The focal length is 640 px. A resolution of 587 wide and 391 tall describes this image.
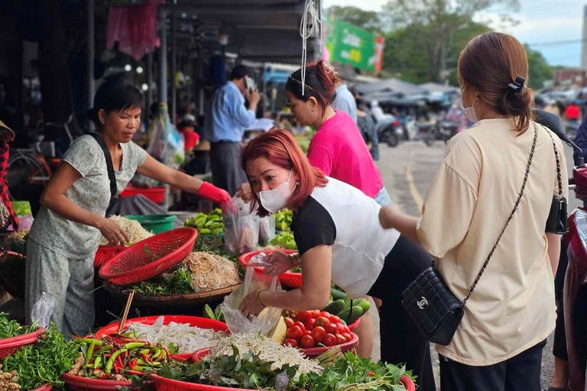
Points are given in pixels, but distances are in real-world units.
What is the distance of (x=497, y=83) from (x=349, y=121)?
6.24 feet

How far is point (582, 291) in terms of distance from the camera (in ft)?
11.1

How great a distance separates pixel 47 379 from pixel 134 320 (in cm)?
77

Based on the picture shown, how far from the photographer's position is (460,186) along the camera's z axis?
2.21 metres

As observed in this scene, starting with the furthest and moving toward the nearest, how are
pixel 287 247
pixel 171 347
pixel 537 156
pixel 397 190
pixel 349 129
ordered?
pixel 397 190 > pixel 287 247 > pixel 349 129 > pixel 171 347 > pixel 537 156

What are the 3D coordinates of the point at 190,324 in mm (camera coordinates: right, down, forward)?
(-546, 684, 3373)

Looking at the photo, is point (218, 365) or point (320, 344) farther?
point (320, 344)

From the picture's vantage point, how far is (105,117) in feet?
11.6

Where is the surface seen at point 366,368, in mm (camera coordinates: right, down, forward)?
(300, 711, 2609)

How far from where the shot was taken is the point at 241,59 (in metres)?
16.3

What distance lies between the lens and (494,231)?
7.43 feet

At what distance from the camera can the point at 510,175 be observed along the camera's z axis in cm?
224

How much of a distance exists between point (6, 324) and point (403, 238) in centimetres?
180

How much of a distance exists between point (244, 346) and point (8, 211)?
280cm

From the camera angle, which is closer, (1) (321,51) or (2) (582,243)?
(2) (582,243)

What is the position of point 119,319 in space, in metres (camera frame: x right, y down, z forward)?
(-0.90, 0.64, 3.28)

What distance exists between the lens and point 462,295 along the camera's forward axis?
233 centimetres

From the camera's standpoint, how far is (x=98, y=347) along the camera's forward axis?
2.84 meters

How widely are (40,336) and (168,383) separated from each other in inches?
27.6

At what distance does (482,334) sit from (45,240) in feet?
7.86

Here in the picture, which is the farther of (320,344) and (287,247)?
(287,247)

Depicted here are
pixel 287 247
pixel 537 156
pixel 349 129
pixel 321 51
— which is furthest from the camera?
pixel 321 51

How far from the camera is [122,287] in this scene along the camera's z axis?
353cm
